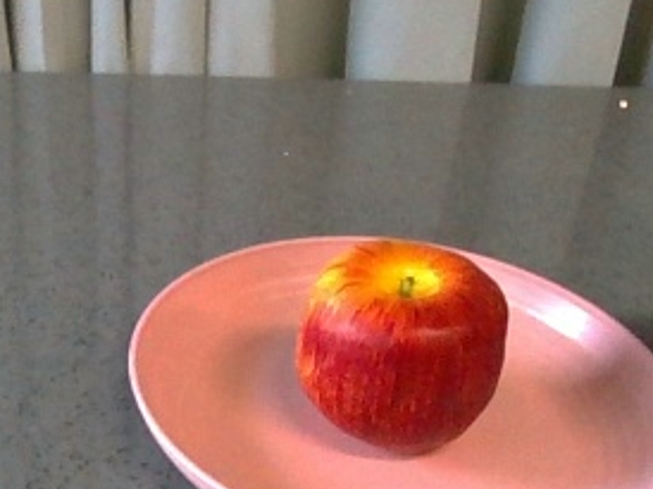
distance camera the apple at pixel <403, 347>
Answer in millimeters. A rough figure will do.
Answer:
308 millimeters
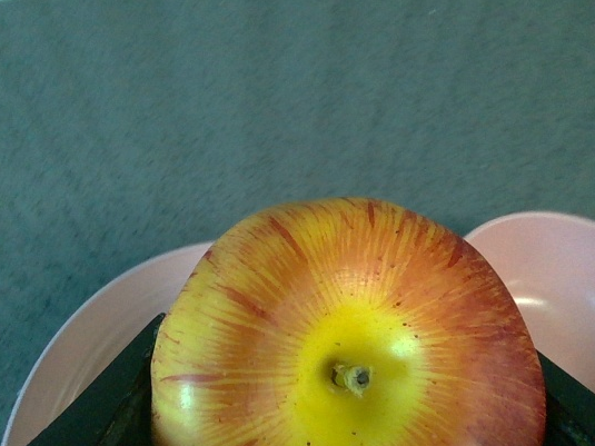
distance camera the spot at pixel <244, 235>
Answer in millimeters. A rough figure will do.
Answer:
74 millimeters
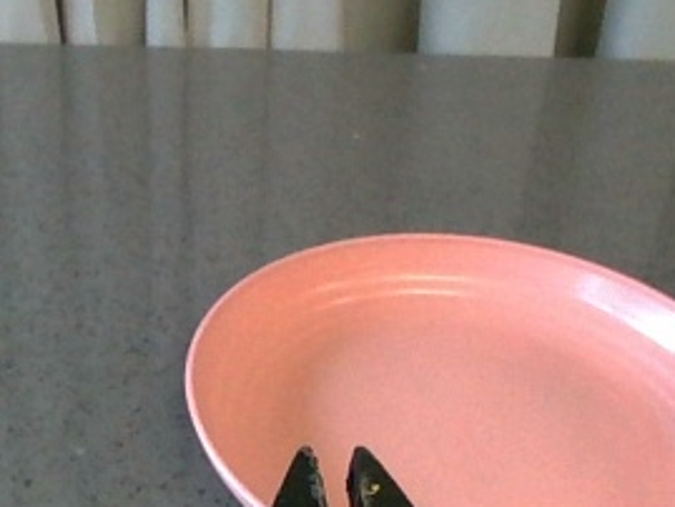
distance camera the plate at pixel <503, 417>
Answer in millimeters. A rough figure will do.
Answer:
358 millimeters
